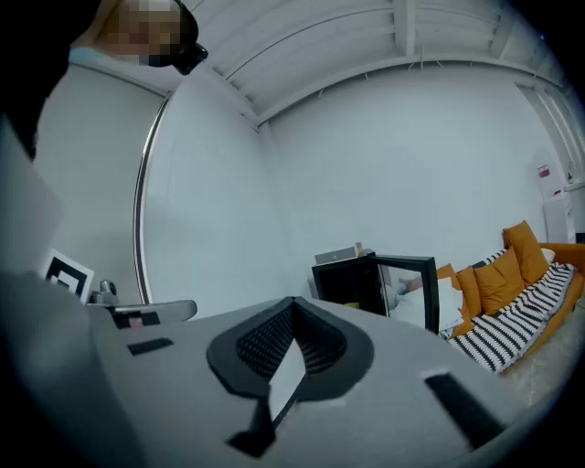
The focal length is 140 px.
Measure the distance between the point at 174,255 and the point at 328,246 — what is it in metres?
1.018

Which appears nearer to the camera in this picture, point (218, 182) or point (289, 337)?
point (289, 337)

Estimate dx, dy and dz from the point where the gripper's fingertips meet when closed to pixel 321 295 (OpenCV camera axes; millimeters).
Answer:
(179, 342, 695)

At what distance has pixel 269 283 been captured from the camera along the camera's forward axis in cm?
93.0

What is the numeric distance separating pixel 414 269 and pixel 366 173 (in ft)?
3.018

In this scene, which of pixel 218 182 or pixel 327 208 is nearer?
pixel 218 182

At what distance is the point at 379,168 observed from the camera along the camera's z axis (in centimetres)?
95.3

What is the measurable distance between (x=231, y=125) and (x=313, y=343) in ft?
5.138

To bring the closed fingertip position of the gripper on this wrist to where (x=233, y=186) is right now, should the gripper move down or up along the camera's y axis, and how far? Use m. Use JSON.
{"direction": "up", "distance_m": 0.381}

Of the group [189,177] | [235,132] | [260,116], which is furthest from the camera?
[260,116]

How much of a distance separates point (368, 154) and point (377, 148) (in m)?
0.092

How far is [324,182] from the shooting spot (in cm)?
114.5

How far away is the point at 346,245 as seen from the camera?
1.054 metres

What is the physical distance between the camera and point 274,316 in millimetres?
79

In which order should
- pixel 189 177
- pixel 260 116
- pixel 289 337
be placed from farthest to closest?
pixel 260 116 > pixel 189 177 > pixel 289 337

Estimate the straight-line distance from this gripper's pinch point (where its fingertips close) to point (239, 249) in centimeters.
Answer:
77.0

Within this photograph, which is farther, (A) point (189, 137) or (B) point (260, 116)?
(B) point (260, 116)

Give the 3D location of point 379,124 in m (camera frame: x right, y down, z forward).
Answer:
(0.776, -0.965, 0.935)

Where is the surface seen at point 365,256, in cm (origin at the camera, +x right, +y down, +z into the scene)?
(39.9, 13.6, 71.2)

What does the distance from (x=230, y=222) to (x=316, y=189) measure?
29.95 inches

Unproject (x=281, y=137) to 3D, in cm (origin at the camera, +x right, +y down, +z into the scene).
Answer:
(-13.7, -104.7, 135.3)

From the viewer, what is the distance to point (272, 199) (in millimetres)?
1315

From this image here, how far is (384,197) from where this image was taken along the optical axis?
941 mm

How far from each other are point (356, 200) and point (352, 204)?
42mm

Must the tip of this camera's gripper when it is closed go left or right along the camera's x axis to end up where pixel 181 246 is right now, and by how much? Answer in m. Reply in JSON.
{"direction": "left", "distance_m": 0.488}

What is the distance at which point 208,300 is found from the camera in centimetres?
54.4

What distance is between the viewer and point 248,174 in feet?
3.587
